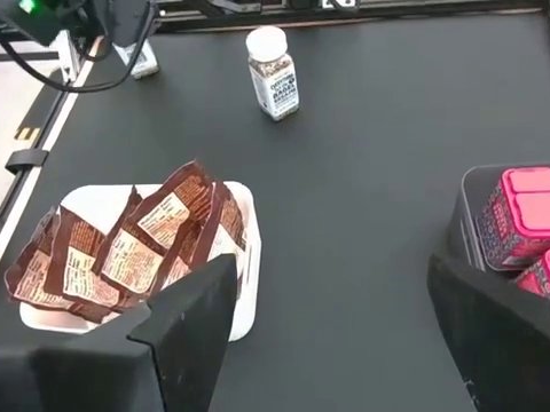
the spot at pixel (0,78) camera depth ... 213 centimetres
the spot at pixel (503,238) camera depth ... 32 centimetres
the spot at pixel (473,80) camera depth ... 48 centimetres
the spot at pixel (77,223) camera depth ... 33 centimetres
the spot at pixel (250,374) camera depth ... 35 centimetres
